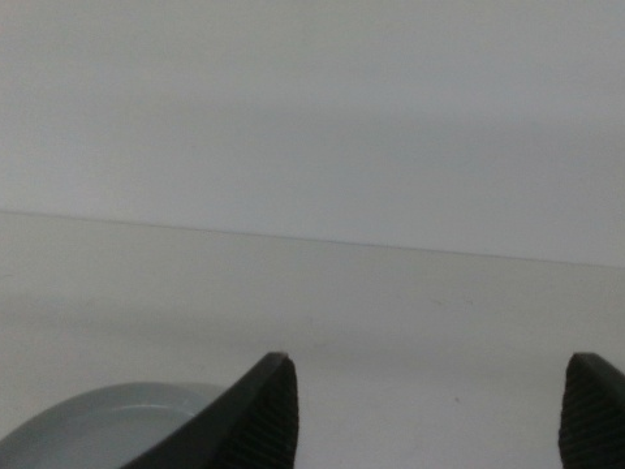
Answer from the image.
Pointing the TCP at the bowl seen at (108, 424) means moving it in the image down.
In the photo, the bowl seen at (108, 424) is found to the left of the gripper.
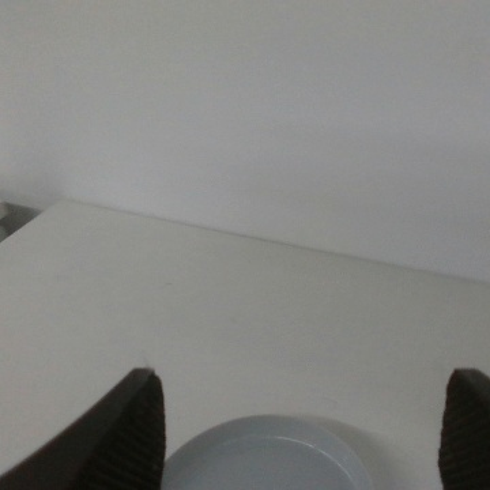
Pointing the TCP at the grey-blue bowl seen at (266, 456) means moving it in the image down.
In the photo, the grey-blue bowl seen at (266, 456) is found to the left of the gripper.
